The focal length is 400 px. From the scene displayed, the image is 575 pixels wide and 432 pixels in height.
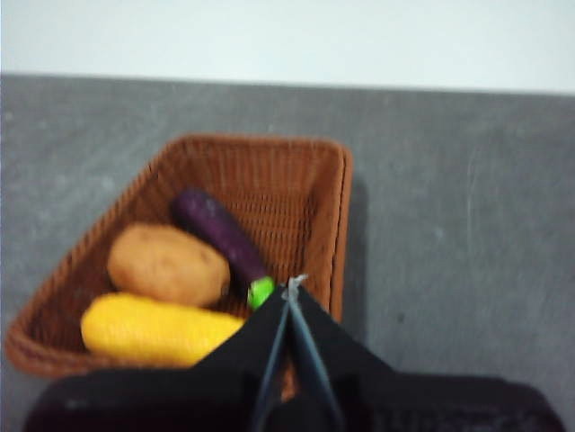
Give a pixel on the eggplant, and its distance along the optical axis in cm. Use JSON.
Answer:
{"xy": [221, 237], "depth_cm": 32.1}

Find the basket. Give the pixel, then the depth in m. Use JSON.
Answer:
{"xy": [305, 179], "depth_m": 0.434}

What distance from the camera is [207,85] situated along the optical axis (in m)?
0.730

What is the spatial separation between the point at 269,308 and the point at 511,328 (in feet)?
0.904

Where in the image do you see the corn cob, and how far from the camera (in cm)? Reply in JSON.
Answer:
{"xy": [152, 328], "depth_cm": 25.0}

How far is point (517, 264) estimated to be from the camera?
367mm

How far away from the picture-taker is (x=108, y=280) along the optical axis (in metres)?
0.305

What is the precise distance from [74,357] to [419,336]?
0.758 feet

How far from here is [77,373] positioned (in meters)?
0.215

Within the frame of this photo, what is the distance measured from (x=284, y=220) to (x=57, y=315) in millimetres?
211

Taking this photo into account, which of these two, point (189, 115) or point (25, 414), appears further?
point (189, 115)

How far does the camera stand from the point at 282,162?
0.431m

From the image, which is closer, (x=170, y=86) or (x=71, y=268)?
(x=71, y=268)

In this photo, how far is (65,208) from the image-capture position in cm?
43.4

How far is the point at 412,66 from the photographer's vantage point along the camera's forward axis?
2.212 feet

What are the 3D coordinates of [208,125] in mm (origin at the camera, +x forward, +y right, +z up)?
(592, -125, 130)

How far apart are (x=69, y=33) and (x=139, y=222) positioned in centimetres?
54.5

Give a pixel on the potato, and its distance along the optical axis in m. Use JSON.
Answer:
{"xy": [167, 264], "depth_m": 0.275}

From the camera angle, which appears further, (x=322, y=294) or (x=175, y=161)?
(x=175, y=161)

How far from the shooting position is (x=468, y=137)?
21.85 inches

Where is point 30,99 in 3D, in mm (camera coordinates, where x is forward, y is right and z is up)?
(673, -437, 191)
